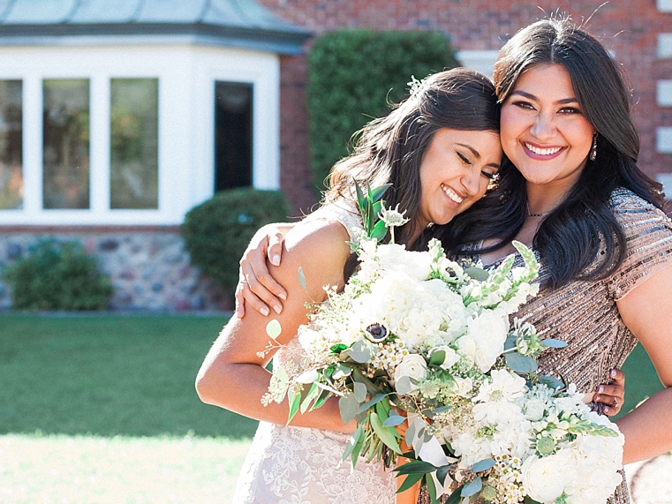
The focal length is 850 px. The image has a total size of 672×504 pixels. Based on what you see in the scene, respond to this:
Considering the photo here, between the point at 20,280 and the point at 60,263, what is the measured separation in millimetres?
572

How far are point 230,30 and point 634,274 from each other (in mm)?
9730

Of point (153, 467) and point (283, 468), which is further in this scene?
point (153, 467)

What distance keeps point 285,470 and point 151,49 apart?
9.90 meters

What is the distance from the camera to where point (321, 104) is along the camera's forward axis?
11225mm

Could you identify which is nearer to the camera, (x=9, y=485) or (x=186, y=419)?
(x=9, y=485)

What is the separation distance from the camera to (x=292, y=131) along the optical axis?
1196 cm

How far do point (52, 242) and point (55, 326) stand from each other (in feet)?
6.49

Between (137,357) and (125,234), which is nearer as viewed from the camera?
(137,357)

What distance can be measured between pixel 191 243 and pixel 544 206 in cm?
864

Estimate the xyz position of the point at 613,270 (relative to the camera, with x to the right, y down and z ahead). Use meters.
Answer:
(0.67, 0.04, 2.03)

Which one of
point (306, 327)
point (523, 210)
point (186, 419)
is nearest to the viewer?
point (306, 327)

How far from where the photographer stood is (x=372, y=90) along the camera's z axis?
36.3 feet

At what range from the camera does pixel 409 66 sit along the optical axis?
1109 centimetres

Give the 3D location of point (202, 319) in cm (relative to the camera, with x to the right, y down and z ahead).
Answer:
(-159, 81, 1014)

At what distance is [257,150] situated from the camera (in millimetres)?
11783

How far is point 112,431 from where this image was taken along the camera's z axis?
18.3 feet

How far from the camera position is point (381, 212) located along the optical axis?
1990mm

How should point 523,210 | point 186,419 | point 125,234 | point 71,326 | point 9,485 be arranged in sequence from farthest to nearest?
point 125,234 > point 71,326 > point 186,419 > point 9,485 > point 523,210

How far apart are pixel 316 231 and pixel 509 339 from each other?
0.58 meters

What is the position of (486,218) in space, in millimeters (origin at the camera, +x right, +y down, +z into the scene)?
(444, -99, 2503)

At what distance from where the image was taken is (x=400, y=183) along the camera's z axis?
2447 mm

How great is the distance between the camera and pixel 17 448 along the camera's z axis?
5199 mm
